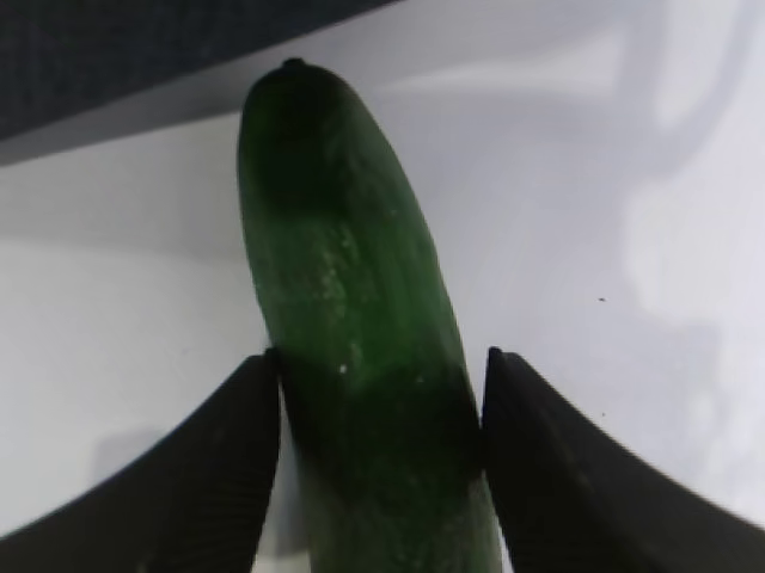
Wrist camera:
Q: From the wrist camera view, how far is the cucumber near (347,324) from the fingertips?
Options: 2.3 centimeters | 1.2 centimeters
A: 2.3 centimeters
